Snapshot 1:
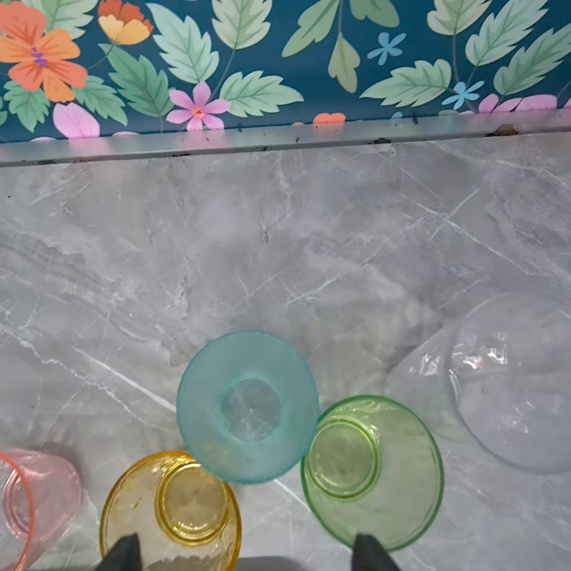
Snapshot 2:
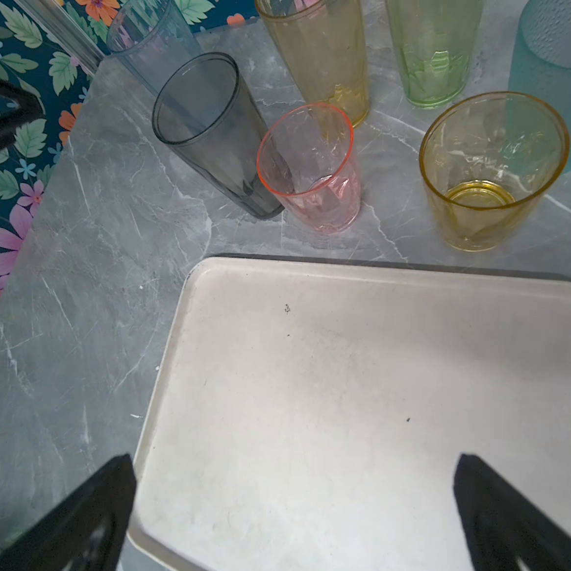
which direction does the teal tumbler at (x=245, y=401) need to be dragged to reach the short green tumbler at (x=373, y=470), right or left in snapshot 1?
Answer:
right
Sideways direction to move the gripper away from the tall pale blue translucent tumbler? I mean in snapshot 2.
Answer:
right
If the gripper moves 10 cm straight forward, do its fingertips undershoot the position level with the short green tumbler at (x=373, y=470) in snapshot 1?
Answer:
yep
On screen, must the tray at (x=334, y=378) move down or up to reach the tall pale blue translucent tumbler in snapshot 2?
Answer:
up
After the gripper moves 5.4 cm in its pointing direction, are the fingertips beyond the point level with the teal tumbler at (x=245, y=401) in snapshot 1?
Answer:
nope
